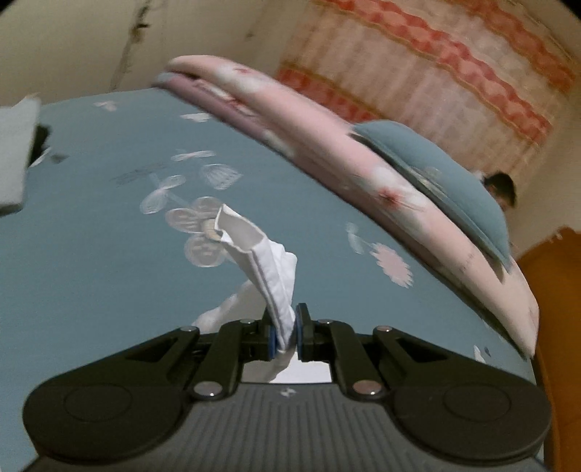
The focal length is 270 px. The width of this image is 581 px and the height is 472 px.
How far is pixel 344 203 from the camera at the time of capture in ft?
2.668

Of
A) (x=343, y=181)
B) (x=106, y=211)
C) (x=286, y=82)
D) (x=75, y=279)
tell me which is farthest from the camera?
(x=286, y=82)

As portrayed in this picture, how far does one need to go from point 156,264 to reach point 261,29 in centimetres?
246.8

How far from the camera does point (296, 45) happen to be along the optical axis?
6.398 ft

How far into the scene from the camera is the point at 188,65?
85.5 centimetres

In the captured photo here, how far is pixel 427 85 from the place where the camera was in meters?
1.693

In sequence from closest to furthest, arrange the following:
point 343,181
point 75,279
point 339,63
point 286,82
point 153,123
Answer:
point 75,279 → point 153,123 → point 343,181 → point 339,63 → point 286,82

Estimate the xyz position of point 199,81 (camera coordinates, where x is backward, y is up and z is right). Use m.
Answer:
(-0.856, 0.628, -0.338)

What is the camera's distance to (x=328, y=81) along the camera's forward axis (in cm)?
200.7

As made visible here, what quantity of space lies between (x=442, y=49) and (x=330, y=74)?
3.336 feet

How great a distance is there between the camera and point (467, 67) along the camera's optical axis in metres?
1.461

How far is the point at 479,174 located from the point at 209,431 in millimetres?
1544

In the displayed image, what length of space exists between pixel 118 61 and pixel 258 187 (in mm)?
1285

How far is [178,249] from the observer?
40.5 centimetres

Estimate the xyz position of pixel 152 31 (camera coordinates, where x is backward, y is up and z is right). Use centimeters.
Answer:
(-105.5, 124.9, -79.0)

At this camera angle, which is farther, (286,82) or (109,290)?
(286,82)

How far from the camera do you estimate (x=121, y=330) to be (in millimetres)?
271

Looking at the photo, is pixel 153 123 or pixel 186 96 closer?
pixel 153 123

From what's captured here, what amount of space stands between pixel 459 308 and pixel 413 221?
0.324 m

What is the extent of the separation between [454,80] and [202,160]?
2146 mm

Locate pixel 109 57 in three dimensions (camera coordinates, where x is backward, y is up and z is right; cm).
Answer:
(-94.3, 100.7, -95.8)

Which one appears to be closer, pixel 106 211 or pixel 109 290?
pixel 109 290

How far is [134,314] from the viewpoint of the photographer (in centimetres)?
29.5
